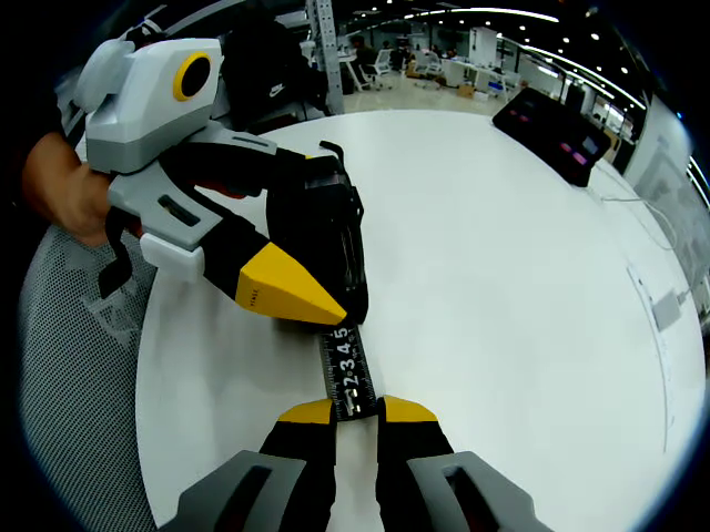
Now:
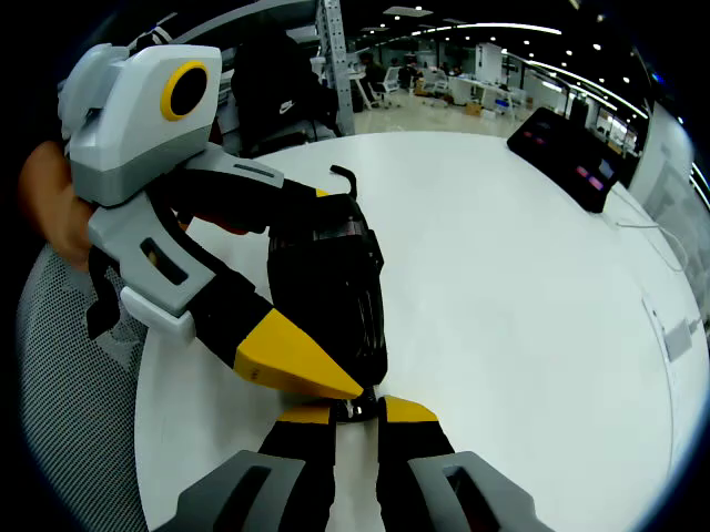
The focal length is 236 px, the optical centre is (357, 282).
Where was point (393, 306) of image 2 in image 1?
[378, 261]
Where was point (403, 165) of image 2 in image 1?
[389, 141]
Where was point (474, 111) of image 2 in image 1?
[466, 93]
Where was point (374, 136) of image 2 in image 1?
[362, 115]
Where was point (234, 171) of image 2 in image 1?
[233, 142]
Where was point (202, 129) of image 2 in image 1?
[205, 107]
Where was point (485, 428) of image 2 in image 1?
[469, 374]
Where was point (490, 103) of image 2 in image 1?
[484, 86]
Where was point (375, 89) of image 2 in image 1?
[366, 71]
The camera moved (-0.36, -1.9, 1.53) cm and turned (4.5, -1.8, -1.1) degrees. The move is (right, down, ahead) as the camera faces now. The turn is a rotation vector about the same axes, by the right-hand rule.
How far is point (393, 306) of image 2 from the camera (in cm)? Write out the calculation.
Same point in image 1: (378, 261)
Lens distortion: small
Corrected for the turn = (378, 261) rotated by (-4.5, 1.8, 1.1) degrees = (386, 280)
Parallax in y = 280 - 306 = -26 px
Pixels from centre = 280 - 282 = -2 px
Depth = (focal length * move down - pixels from centre * move ahead) / parallax = (236 * (-1.9) - (-2) * 1.53) / (-26) = (-448.4 - (-3.06)) / (-26) = -445.34 / (-26) = 17.1 cm
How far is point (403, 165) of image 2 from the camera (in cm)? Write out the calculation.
Same point in image 1: (389, 141)
Lens distortion: too large to triangulate
Depth by eye ~ 30.0 cm
